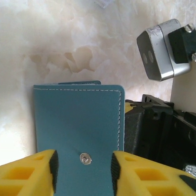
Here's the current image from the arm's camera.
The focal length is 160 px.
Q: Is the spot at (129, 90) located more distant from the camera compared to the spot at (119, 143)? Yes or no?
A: Yes
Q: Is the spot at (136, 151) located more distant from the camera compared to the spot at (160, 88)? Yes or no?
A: No
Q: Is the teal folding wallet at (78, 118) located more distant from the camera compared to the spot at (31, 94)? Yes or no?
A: No
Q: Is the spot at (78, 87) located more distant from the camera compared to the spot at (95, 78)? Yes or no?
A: No
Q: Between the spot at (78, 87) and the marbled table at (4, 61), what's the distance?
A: I get 0.061 meters.
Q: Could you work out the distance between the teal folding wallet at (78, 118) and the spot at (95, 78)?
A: It comes to 0.094 meters.
